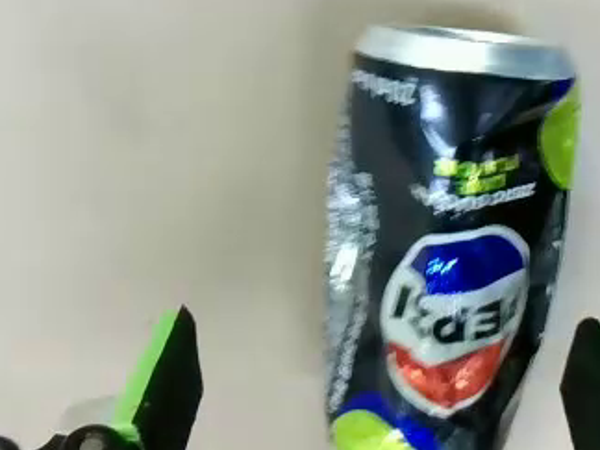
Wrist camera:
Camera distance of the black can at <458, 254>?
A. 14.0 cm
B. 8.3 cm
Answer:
A.
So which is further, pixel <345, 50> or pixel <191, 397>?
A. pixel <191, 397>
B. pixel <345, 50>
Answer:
B.
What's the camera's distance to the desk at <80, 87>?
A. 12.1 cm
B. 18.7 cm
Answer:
B.
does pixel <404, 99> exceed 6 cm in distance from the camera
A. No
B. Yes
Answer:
B.
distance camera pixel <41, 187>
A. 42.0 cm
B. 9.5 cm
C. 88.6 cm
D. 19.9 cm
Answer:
D.
